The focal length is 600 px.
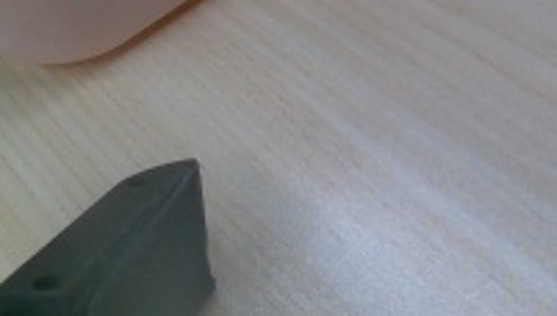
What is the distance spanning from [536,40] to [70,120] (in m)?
0.098

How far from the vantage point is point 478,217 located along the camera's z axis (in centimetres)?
10.5

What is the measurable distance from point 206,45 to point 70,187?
4.0 cm

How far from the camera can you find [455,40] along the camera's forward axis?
0.125m

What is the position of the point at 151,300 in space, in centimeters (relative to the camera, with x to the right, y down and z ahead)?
(-1.5, 1.7, 7.7)

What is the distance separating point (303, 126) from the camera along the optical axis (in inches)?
4.77

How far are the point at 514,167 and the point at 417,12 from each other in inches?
1.68

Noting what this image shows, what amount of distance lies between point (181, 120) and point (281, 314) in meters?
0.045

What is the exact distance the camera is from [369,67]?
0.411ft

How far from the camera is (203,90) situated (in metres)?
0.129

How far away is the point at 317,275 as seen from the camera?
0.106 meters

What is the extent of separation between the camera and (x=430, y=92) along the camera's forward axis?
120 mm

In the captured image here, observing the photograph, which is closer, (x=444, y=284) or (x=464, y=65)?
(x=444, y=284)

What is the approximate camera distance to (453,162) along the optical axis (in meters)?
0.111

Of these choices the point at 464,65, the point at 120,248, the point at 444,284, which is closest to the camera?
the point at 120,248

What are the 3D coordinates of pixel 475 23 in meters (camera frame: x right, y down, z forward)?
(0.043, -0.029, 0.126)

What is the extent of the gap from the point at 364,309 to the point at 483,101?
0.048 m

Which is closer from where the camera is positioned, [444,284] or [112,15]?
[444,284]

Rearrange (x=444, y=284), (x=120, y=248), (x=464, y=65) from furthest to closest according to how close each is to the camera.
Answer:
(x=464, y=65), (x=444, y=284), (x=120, y=248)

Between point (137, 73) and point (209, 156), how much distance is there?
2.7cm

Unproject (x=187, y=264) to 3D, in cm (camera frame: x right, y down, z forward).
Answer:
(-1.2, 1.5, 8.7)

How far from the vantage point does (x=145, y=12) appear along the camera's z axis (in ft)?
0.433
